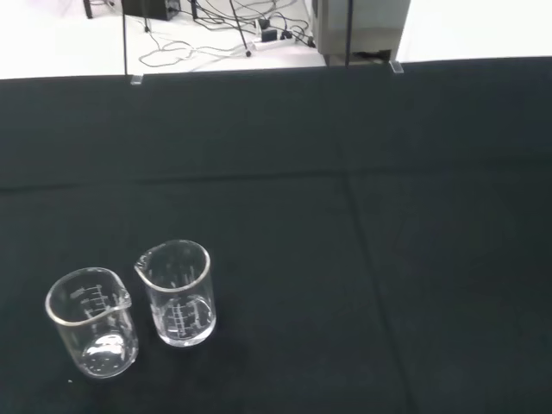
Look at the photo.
### Please report the distance between the lens and pixel <21, 275>. (in millimeters) Leave out the unit.
628

### What's the range from the camera to pixel <264, 346>? (in millimeters) Leave out the unit.
554

### If I'm looking through this camera, how far away is pixel <382, 81>? (in millimeters) Leave out the unit.
981

